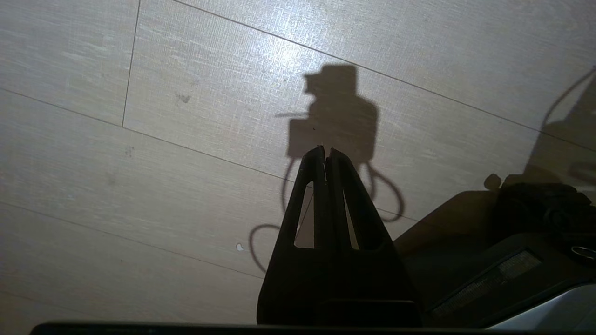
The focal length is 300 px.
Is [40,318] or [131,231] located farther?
[40,318]

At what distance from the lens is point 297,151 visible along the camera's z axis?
472 millimetres

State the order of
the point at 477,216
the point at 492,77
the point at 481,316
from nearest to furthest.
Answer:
the point at 481,316 < the point at 492,77 < the point at 477,216

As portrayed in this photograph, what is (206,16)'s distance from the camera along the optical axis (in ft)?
1.353

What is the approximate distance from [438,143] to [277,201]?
0.269 metres

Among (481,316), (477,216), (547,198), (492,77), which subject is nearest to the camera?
(481,316)

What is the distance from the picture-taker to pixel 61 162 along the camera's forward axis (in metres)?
0.492

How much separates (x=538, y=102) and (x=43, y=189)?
31.41 inches

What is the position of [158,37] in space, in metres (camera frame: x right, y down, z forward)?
(-0.197, -0.186, 0.423)

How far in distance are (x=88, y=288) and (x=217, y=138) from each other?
411 millimetres

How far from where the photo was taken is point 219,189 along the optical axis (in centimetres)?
49.7

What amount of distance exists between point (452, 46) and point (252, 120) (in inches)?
11.91

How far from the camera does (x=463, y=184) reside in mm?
485

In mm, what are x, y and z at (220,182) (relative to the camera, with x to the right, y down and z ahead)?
(-128, 20, 494)

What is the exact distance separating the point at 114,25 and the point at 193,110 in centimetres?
15.3

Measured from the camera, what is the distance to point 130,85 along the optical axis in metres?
0.446

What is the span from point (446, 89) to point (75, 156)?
1.917ft

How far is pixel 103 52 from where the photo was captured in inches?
17.01

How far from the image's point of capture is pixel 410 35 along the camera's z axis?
41.5 cm

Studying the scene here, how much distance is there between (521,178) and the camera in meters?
0.479

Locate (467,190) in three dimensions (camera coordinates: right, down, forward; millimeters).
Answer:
(272, 33, 488)

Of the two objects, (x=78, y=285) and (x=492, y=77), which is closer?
(x=492, y=77)

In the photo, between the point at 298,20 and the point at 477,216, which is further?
the point at 477,216
